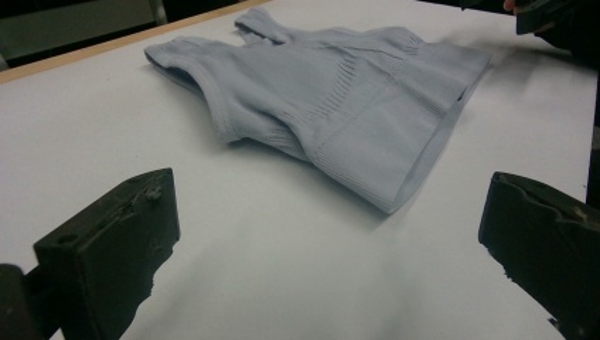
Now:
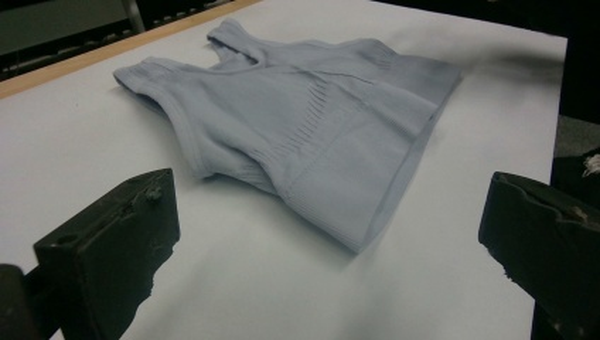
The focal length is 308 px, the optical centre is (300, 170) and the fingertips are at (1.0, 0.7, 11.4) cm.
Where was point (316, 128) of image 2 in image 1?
[344, 98]
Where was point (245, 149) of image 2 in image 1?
[274, 112]
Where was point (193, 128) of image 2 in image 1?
[222, 93]
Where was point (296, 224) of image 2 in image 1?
[324, 188]
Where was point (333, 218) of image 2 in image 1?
[363, 179]
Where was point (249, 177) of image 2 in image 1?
[277, 141]
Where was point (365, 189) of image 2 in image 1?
[395, 156]
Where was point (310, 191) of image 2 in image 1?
[340, 153]
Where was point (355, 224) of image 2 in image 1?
[385, 187]
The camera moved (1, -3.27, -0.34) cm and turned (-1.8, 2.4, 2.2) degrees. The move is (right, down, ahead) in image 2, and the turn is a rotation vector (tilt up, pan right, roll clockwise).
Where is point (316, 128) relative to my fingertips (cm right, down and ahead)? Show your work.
Match in image 1: (344, 98)
Lens distortion: small
Without the rotation = (344, 98) rotated by (1.8, -2.4, -2.2) degrees = (328, 87)
Parallax in y = 87 - 128 = -41 px
Pixels from centre = 87 - 170 = -83 px
Depth = (focal length * move down - pixels from centre * move ahead) / parallax = (308 * (-3.27) - (-83) * (-0.34)) / (-41) = (-1007.16 - 28.22) / (-41) = -1035.38 / (-41) = 25.3 cm
Right of the camera = (x - centre x) * depth / focal length = (316 - 300) * 25.3 / 308 = 1.3 cm
Down from the camera = (y - centre y) * depth / focal length = (128 - 170) * 25.3 / 308 = -3.5 cm
From the fingertips = (right, down, depth) - fingertips = (1.3, -3.5, 25.3) - (1.0, 0.7, 11.4) = (0.3, -4.2, 13.9) cm
Is that point where the fingertips would close? no
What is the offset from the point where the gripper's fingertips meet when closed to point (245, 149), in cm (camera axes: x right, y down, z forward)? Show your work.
Match in image 1: (274, 112)
Lens distortion: small
Without the rotation = (274, 112) rotated by (1.8, -2.4, -2.2) degrees = (258, 103)
Parallax in y = 103 - 149 = -46 px
Pixels from centre = 103 - 170 = -67 px
Depth = (focal length * move down - pixels from centre * move ahead) / parallax = (308 * (-3.27) - (-67) * (-0.34)) / (-46) = (-1007.16 - 22.78) / (-46) = -1029.94 / (-46) = 22.4 cm
Right of the camera = (x - centre x) * depth / focal length = (245 - 300) * 22.4 / 308 = -4.0 cm
Down from the camera = (y - centre y) * depth / focal length = (149 - 170) * 22.4 / 308 = -1.5 cm
From the fingertips = (right, down, depth) - fingertips = (-4.0, -1.5, 22.4) - (1.0, 0.7, 11.4) = (-5.0, -2.2, 11.0) cm
Is that point where the fingertips would close? no
